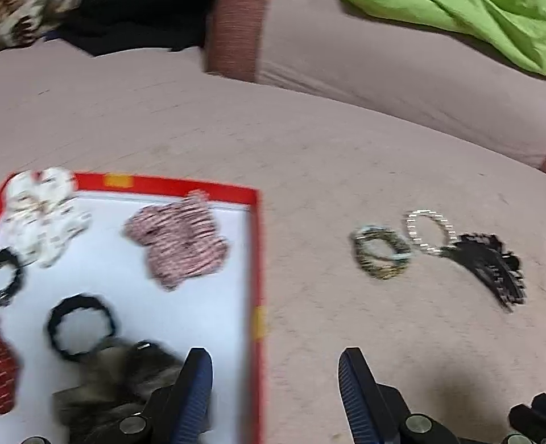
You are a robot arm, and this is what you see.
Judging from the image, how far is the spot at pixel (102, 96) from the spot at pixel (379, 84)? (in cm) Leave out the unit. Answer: 44.7
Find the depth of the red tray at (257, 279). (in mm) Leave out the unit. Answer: 266
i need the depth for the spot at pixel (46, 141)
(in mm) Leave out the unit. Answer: 373
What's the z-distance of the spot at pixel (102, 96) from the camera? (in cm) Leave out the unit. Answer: 44.9
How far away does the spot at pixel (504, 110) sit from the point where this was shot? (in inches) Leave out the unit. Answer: 21.6
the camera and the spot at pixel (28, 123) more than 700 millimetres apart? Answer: No
